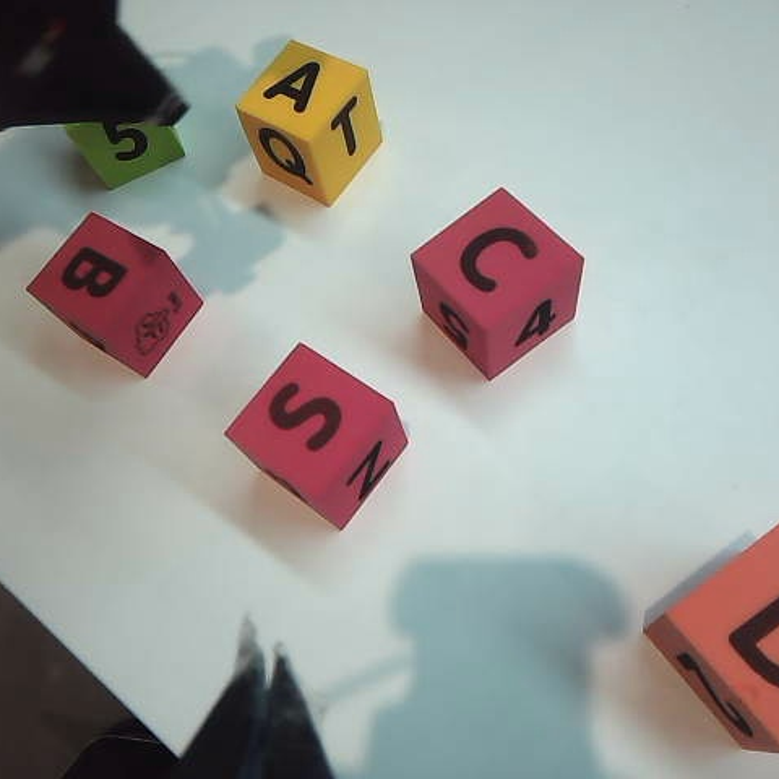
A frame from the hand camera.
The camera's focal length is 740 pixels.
Input: How much reach is still needed along the approach axis to get level with the block at (753,636)? Use centimetres. Tell me briefly.
Output: 9.8 cm or so.
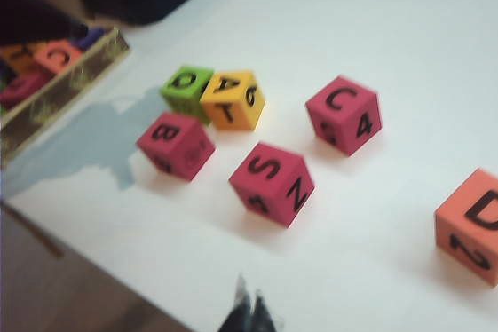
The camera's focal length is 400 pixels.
Input: How much reach is still needed along the approach axis to get level with the block at (488,222)? Use centimetres. Tell me briefly.
Output: 14.6 cm or so.
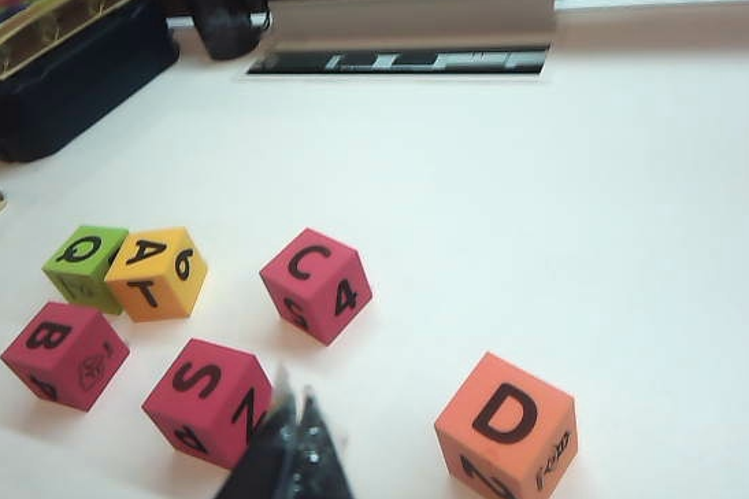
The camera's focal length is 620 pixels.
Input: How much reach is still needed along the approach axis to get level with the block at (507,428)? Use centimetres. Tell me briefly.
Output: 13.2 cm or so.
